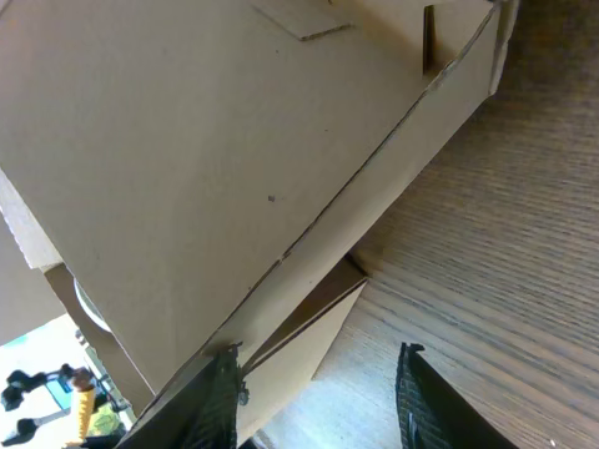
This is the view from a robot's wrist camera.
lens-to-point at (221, 155) distance = 5.0 inches
distance camera to the point at (154, 109) = 5.6 inches
the point at (205, 112) ↔ the point at (593, 410) distance = 6.3 inches
closer one (the point at (205, 112), the point at (371, 95)) = the point at (371, 95)
spatial distance the point at (255, 187) to the point at (154, 109) = 2.1 inches
the point at (554, 110) camera range = 3.9 inches
depth reading for the point at (255, 187) = 4.7 inches
